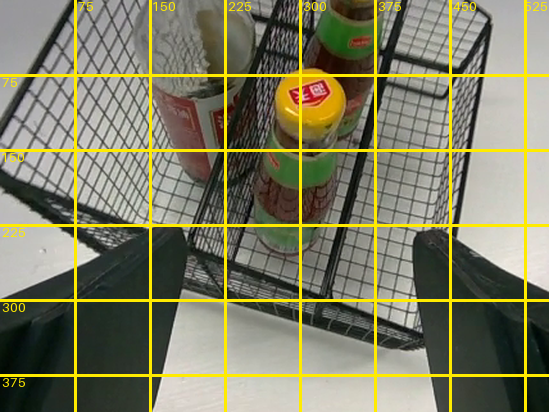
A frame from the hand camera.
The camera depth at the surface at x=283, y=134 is twenty-four centimetres.
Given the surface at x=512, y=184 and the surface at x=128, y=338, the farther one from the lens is the surface at x=512, y=184.
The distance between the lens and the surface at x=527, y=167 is forty-five centimetres.
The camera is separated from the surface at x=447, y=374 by eleven centimetres.
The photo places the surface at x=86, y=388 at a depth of nine centimetres.
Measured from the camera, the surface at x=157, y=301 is thirteen centimetres away.
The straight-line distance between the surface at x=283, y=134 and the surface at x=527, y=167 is thirty-two centimetres.
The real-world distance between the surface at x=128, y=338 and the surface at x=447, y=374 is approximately seven centimetres.
